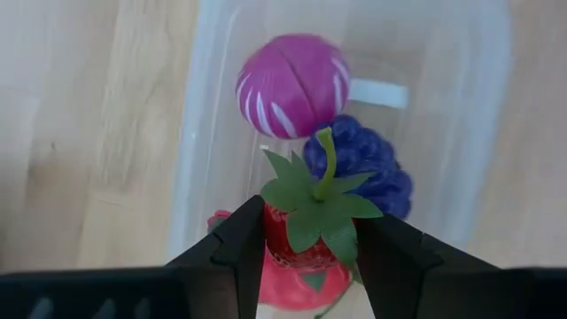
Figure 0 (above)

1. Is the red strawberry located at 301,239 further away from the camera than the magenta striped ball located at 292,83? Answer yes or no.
no
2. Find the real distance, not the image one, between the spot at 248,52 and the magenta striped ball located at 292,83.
6.4 cm
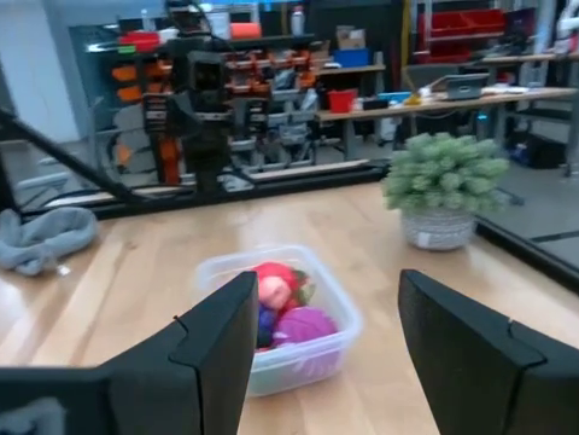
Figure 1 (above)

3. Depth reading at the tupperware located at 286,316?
31.1 cm
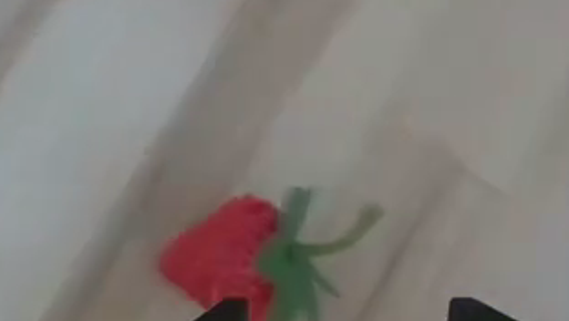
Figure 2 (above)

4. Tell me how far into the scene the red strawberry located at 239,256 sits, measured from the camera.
14.5 cm
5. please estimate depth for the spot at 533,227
17.4 cm
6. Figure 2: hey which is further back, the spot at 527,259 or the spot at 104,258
the spot at 527,259
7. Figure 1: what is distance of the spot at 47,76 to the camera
366.5 cm
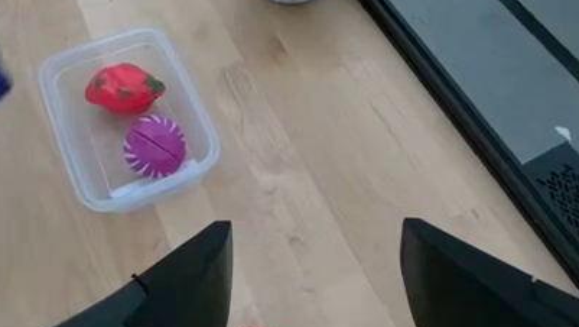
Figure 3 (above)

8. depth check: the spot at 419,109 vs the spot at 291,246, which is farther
the spot at 419,109
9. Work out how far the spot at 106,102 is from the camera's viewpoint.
41.9 cm
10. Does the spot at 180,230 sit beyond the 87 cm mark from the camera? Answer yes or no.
no
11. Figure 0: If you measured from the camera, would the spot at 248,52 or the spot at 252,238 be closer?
the spot at 252,238
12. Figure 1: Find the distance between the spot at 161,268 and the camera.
44.9 cm
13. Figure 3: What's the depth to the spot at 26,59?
48.1 cm
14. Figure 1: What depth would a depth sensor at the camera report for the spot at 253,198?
65.4 cm
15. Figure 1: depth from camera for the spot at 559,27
302.4 cm
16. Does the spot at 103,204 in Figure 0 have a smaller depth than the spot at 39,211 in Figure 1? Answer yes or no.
yes
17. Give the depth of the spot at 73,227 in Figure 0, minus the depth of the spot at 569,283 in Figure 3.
-21.2 cm
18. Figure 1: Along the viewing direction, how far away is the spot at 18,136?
65.9 cm
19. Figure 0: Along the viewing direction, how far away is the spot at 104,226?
18.9 cm
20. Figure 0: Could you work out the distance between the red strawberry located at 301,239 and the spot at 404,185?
5.7 cm
